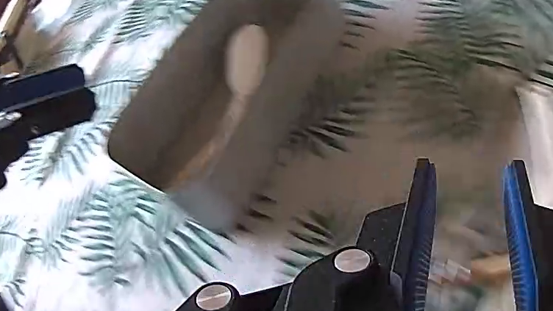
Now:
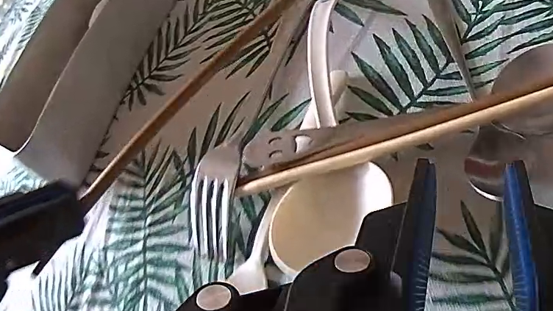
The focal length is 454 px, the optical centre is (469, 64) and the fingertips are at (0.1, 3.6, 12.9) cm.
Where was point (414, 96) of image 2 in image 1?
out of view
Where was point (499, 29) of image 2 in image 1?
out of view
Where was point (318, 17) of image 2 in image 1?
[540, 108]
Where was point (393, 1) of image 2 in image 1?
out of view
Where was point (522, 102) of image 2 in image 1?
out of view
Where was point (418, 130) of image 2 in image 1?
out of view
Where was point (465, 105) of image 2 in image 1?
out of view
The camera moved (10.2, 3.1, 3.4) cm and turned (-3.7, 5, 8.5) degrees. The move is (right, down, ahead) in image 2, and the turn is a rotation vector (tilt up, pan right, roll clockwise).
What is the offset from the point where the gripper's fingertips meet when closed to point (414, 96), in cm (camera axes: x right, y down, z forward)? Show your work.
In image 1: out of view, so can't triangulate
Depth by eye: about 21.5 cm
Right of the camera = (x - centre x) * depth / focal length = (414 - 469) * 21.5 / 454 = -2.6 cm
Down from the camera = (y - centre y) * depth / focal length = (96 - 64) * 21.5 / 454 = 1.5 cm
Offset = (right, down, depth) - fingertips = (-2.6, 1.5, 21.5) - (0.1, 3.6, 12.9) = (-2.7, -2.1, 8.6) cm
Would the fingertips close on that exact spot? no
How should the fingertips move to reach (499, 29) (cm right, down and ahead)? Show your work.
In image 1: out of view, so can't triangulate
Depth by eye: about 23.1 cm
Right of the camera = (x - centre x) * depth / focal length = (499 - 469) * 23.1 / 454 = 1.5 cm
Down from the camera = (y - centre y) * depth / focal length = (29 - 64) * 23.1 / 454 = -1.8 cm
Offset = (right, down, depth) - fingertips = (1.5, -1.8, 23.1) - (0.1, 3.6, 12.9) = (1.4, -5.4, 10.2) cm
Would the fingertips close on that exact spot? no
